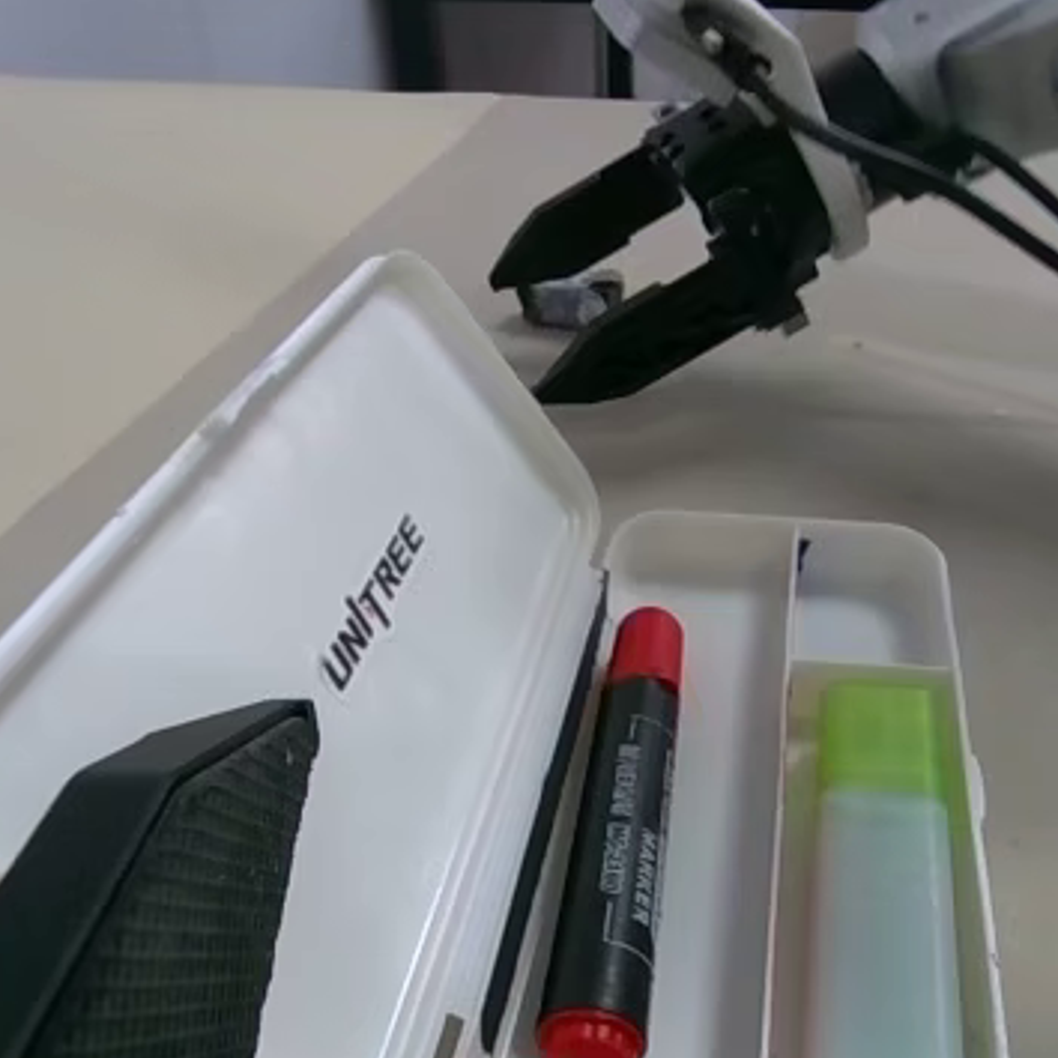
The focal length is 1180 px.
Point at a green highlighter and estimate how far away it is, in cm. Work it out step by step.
Pixel: (889, 936)
Edge pixels: (811, 960), (957, 960)
Apparent size = 957 − 811 = 146 px
Real size ≈ 2.5 cm
Depth = focal length × real size ÷ apparent size = 1180 × 2.5 ÷ 146 = 20.2 cm
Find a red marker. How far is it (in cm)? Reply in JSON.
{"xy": [605, 853], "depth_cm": 20.9}
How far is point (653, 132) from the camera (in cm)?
35.4
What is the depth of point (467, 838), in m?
0.216
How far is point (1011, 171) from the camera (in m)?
0.355
